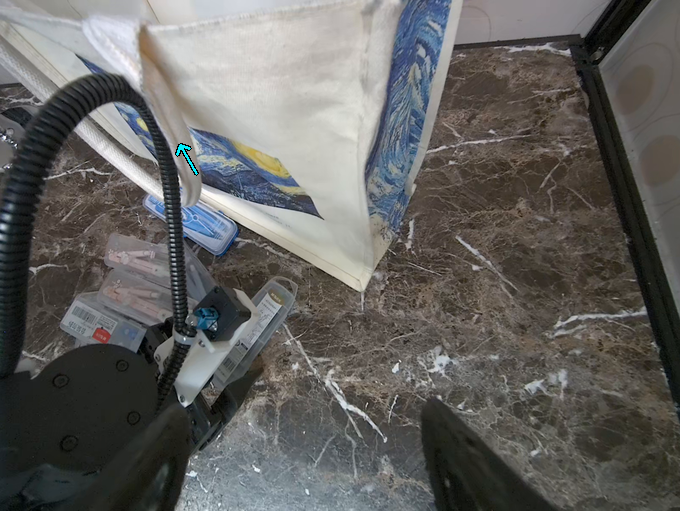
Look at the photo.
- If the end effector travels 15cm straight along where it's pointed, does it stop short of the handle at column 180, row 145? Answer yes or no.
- no
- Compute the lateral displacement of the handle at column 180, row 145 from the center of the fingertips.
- 6.7cm left
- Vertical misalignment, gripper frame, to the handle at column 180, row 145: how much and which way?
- 6.8cm up
